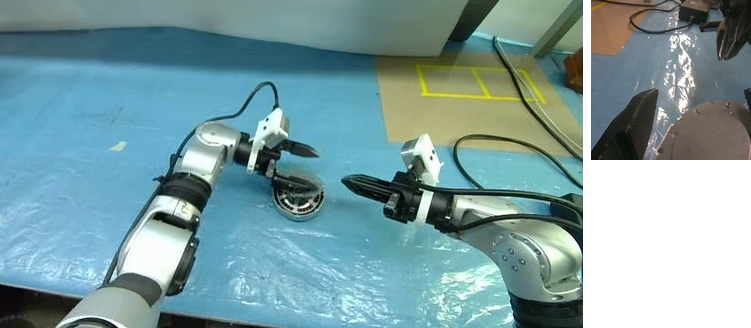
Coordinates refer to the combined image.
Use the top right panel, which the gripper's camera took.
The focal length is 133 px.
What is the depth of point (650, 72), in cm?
23.2
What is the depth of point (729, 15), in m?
0.152
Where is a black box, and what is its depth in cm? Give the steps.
Location: (693, 11)
Edge pixels: (680, 7), (708, 13)
Apparent size = √((708 - 680)² + (13 - 7)²) = 29 px
Real size ≈ 8.9 cm
Distance from the camera = focal length × real size / apparent size = 133 × 8.9 / 29 = 40.8 cm
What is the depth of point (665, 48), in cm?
29.5
